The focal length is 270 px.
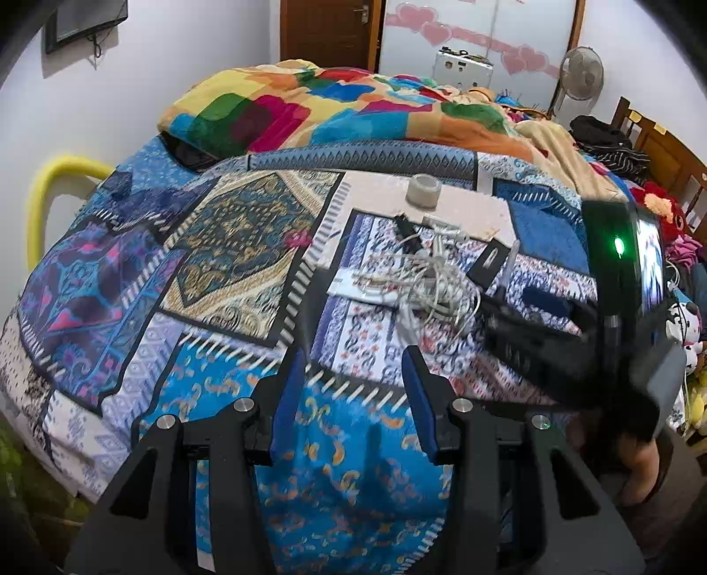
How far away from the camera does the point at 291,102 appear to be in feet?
1.530

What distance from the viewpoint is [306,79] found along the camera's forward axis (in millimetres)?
562

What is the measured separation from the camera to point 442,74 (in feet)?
3.862

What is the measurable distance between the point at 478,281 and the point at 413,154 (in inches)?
9.81

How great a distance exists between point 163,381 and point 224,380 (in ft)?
0.177

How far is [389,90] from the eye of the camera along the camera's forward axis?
0.584 metres

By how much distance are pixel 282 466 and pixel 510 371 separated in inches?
6.80

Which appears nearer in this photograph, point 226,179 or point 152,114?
point 226,179

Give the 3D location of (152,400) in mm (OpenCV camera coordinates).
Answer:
(-147, 84, 143)

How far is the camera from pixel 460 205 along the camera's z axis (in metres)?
0.290

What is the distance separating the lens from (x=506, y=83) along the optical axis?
1.312 m

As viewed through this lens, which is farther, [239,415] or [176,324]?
[176,324]

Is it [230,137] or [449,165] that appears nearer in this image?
[449,165]

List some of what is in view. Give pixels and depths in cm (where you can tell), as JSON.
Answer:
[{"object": "bright multicoloured blanket", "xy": [310, 106], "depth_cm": 46.5}, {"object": "fan", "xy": [579, 74]}]

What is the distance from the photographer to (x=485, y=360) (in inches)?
7.08

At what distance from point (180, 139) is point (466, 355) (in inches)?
25.12

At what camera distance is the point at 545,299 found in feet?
0.607

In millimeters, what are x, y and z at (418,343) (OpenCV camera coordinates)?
(46, 42, 187)
